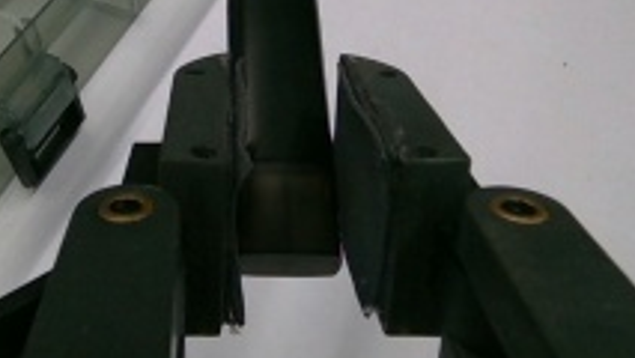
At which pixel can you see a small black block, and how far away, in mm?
(278, 111), 99 mm

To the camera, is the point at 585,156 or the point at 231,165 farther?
the point at 585,156

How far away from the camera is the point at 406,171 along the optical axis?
0.257ft

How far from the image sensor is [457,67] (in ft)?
0.70

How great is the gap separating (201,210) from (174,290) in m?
0.02

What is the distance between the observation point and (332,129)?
104 millimetres

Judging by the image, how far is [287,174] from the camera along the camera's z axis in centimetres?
9.4

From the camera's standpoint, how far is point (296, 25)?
4.40 inches

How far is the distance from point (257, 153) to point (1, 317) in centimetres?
4.1

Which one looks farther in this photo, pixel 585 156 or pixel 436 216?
pixel 585 156

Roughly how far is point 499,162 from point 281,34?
0.11 meters

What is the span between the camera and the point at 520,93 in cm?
21.0

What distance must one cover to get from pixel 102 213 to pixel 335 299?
0.342 feet

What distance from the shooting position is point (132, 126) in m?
0.19

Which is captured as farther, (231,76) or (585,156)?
(585,156)

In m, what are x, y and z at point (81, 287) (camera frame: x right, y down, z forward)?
(-0.022, 0.010, 0.060)

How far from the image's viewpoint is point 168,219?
70 mm

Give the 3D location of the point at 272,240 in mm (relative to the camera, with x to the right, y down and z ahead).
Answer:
(-6, 8, 92)
